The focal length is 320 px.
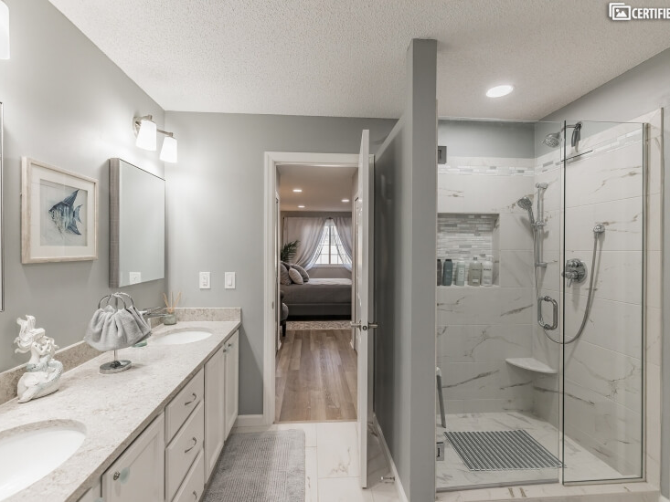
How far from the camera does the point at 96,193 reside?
1728 mm

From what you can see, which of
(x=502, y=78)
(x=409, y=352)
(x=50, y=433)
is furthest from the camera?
(x=502, y=78)

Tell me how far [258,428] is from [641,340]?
2583mm

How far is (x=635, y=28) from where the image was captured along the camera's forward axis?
1.52 m

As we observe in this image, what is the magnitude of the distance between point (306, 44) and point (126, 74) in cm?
117

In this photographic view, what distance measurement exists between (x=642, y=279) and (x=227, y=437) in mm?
2760

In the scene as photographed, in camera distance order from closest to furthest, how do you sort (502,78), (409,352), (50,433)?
(50,433) < (409,352) < (502,78)

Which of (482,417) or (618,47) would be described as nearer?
(618,47)

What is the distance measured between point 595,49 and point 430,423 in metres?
2.13

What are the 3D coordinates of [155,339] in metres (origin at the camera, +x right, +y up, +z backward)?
(-1.17, -0.58, -2.12)

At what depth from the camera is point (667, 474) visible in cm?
170

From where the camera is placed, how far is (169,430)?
1.31 metres

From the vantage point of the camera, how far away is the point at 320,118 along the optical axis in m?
2.58

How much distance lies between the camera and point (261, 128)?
255 cm

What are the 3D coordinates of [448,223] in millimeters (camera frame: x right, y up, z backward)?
(743, 183, -2125)

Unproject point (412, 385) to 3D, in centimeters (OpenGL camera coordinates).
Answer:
(39, -68, -163)

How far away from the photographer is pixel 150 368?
1.51 meters

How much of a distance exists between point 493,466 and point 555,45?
234 centimetres

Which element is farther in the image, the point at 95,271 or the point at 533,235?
the point at 533,235

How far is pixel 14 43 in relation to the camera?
1266 mm

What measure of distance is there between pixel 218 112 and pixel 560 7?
2194 millimetres

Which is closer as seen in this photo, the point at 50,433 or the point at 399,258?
the point at 50,433

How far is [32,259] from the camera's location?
1328 mm
